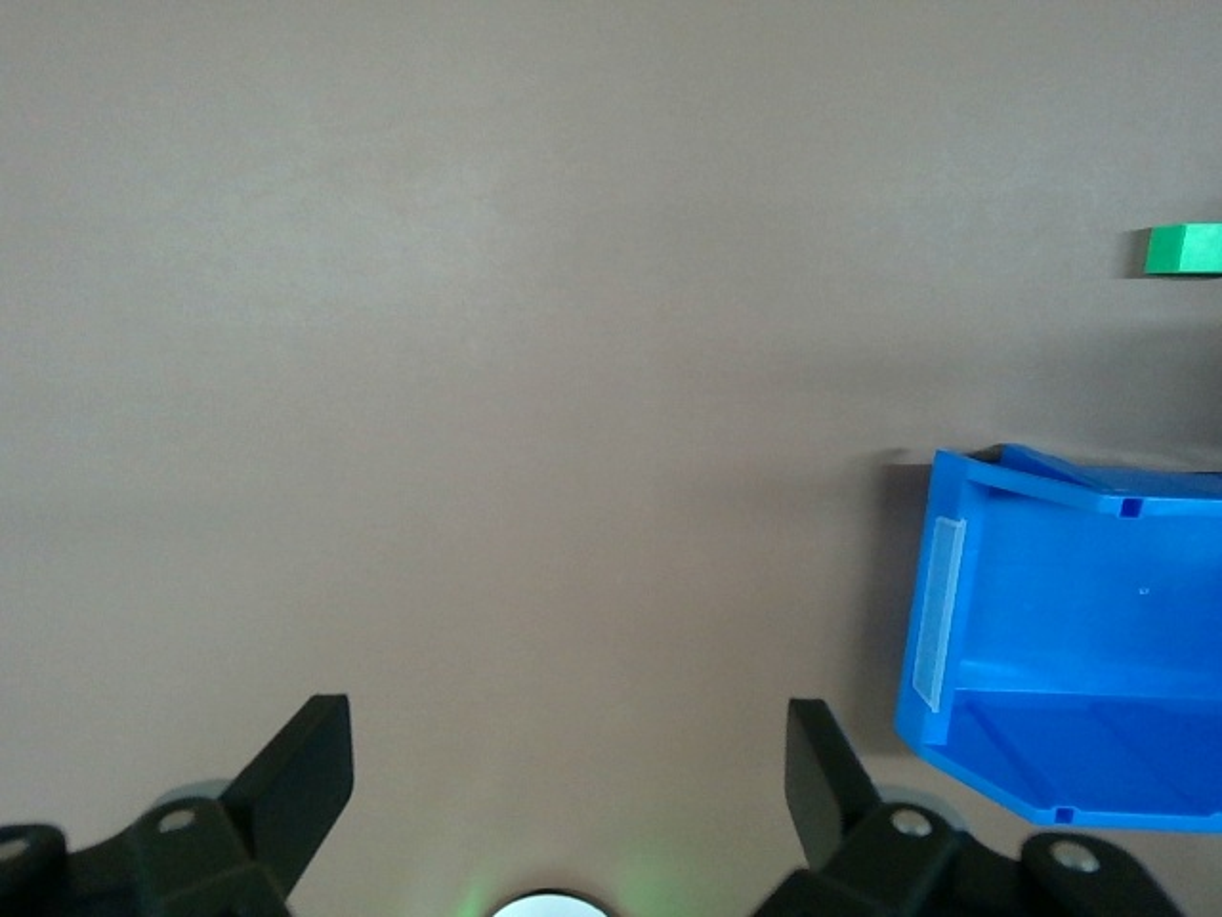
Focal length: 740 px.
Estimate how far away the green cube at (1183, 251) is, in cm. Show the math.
Real span: about 3.4 cm
Edges: (1183, 224), (1183, 274)
Span in the image = 274 - 224 = 50 px
Distance = focal length * real span / span in the image = 740 * 3.4 / 50 = 50.3 cm
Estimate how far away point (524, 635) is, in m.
0.637
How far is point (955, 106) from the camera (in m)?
0.536
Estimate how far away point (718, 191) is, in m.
0.554
